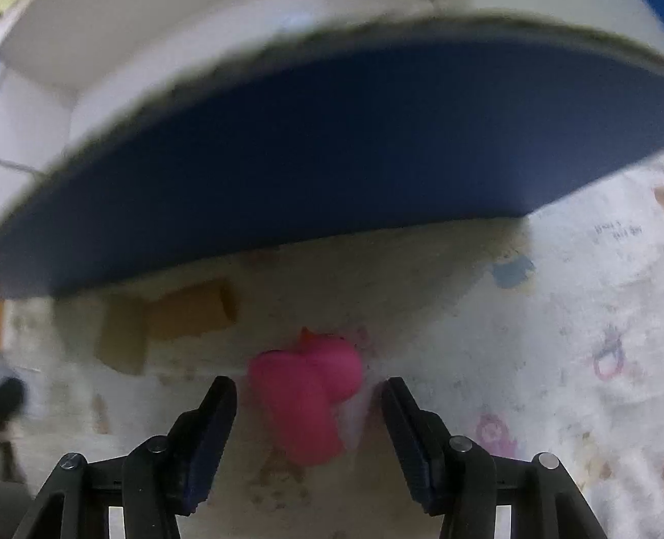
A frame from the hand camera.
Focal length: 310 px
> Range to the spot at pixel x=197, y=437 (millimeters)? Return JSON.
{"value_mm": 69}
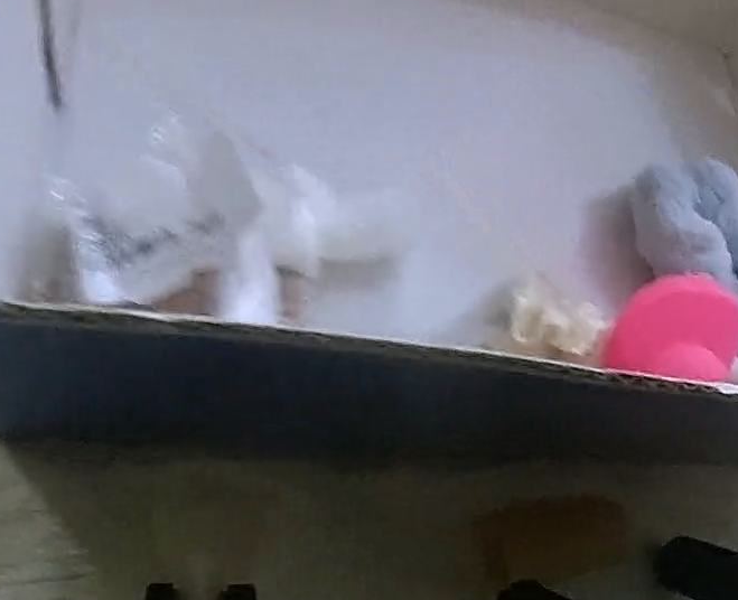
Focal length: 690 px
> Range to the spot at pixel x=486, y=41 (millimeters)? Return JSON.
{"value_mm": 272}
